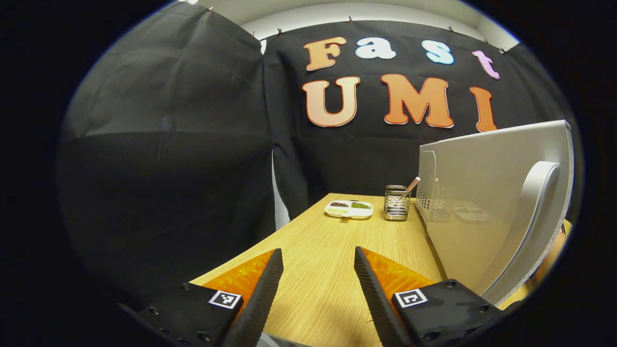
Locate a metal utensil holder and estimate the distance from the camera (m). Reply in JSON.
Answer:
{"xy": [396, 202], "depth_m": 0.494}

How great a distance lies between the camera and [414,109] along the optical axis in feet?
2.275

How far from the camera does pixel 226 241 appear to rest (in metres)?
0.693

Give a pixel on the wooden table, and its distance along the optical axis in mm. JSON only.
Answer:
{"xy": [326, 262], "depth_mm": 277}

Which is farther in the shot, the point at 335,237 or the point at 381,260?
the point at 335,237

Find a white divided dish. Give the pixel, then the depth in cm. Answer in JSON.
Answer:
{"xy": [349, 209], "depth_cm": 56.9}

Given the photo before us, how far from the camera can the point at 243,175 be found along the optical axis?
0.811 meters

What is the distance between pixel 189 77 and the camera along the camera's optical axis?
504 millimetres

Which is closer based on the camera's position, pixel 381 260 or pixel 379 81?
pixel 381 260

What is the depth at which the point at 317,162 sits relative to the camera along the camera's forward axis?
37.89 inches

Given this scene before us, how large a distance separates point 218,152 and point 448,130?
107.1cm

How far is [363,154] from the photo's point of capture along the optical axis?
847 mm

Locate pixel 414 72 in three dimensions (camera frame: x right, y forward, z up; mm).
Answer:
(550, 652, 605)

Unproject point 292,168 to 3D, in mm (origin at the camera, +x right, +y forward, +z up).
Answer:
(-94, 1045, 34)

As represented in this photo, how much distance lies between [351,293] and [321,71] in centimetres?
107.9

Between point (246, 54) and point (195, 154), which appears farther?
point (246, 54)

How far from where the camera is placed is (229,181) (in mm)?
725

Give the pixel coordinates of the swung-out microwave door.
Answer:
(485,196)

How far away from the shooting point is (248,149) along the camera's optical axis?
32.83 inches

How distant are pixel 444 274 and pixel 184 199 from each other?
0.776 meters

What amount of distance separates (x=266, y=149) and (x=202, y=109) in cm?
45.6
